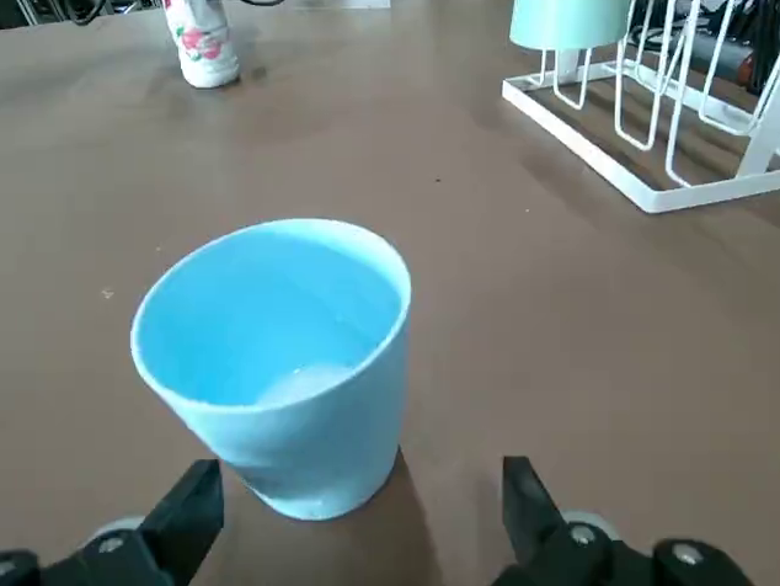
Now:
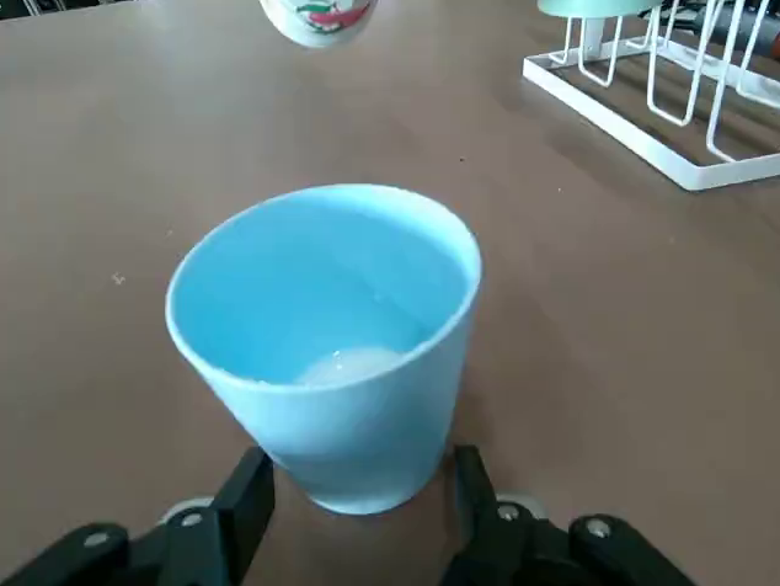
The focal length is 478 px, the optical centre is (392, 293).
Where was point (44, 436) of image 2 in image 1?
[25, 444]
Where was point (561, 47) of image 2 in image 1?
[538, 70]
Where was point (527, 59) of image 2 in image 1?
[506, 81]
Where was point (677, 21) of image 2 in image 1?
[651, 45]
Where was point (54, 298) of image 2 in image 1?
[40, 311]
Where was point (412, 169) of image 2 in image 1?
[388, 188]
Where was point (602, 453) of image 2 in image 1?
[543, 464]
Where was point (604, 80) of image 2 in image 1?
[576, 103]
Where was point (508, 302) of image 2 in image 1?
[469, 319]
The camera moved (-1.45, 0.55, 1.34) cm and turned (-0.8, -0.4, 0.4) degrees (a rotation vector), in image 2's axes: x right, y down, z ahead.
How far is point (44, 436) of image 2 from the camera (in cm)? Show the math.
In image 1: (25, 444)
Lens distortion: small
Without the rotation = (25, 444) rotated by (0.8, 0.4, -0.4) degrees = (33, 438)
Disparity in x = 33 − 44 = -11 px
Pixels from centre = 33 − 392 = -359 px
Depth = (focal length × move right − pixels from centre × move ahead) / disparity = (478 × (-1.45) − (-359) × 1.34) / (-11) = (-693.1 − (-481.06)) / (-11) = -212.04 / (-11) = 19.3 cm
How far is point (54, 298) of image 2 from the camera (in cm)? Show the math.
In image 1: (40, 311)
Lens distortion: small
Without the rotation = (40, 311) rotated by (0.8, 0.4, -0.4) degrees = (45, 307)
Disparity in x = 45 − 54 = -9 px, too small to triangulate
Depth ≈ 25.3 cm
